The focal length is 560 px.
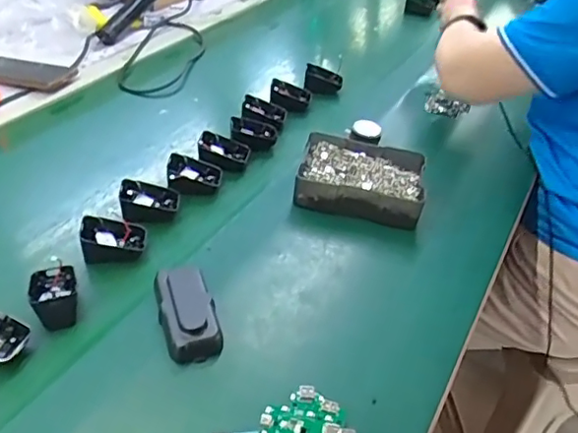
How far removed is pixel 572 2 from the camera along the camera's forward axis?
71.6 cm

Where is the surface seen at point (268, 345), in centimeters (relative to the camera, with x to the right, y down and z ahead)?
(-2.0, 12.4, 53.8)

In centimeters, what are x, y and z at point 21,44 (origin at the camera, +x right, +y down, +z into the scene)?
(-50.2, -32.2, 105.5)

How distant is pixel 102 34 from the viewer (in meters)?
1.067

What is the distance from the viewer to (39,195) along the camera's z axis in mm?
879

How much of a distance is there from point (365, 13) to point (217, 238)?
90.5cm

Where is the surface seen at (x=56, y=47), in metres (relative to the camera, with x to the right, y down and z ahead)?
(-0.429, -0.312, 1.038)

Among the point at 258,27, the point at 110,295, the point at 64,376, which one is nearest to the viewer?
the point at 64,376

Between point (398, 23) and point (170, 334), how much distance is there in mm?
1094

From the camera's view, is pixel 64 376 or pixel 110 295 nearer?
pixel 64 376

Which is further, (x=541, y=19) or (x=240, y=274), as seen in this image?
(x=541, y=19)

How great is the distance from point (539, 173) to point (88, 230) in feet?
2.106

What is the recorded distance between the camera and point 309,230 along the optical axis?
68.2 cm

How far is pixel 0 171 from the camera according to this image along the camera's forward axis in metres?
0.852

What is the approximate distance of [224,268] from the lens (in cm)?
59.9

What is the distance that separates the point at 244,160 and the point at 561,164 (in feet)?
1.489

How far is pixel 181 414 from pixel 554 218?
1.995 feet

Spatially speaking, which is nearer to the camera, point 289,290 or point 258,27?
point 289,290

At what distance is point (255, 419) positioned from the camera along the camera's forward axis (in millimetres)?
474

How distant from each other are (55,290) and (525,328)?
26.74 inches

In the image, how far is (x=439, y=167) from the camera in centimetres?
81.7

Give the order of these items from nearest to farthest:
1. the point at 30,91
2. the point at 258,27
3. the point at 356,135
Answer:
the point at 356,135, the point at 30,91, the point at 258,27

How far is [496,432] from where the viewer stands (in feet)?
3.499
